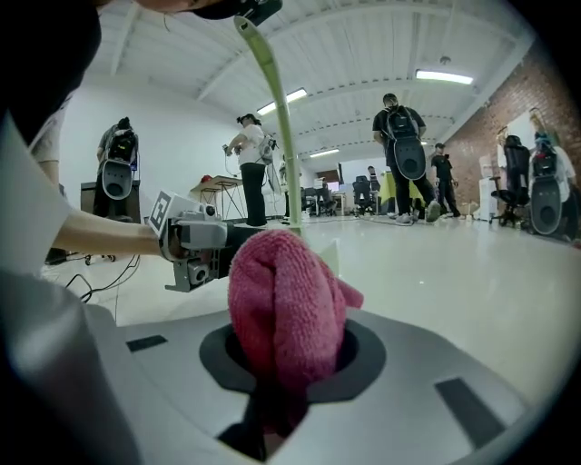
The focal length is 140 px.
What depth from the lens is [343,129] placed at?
12.045ft

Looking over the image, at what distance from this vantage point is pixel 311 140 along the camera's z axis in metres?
4.498

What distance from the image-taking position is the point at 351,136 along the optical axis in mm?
4160

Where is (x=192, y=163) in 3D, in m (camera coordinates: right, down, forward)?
(-1.888, -1.273, 2.009)

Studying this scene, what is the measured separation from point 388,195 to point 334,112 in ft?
9.668

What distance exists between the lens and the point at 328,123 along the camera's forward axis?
11.296ft

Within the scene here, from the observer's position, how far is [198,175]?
2.149 metres

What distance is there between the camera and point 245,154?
1.493 m

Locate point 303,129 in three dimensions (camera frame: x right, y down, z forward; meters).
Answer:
(0.295, -3.320, 3.802)

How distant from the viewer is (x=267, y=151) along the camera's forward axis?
1537 mm

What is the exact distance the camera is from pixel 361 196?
3584mm

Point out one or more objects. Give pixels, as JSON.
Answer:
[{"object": "bunched pink cloth", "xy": [285, 305]}]

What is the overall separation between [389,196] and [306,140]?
4076 mm

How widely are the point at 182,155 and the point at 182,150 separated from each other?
0.108m
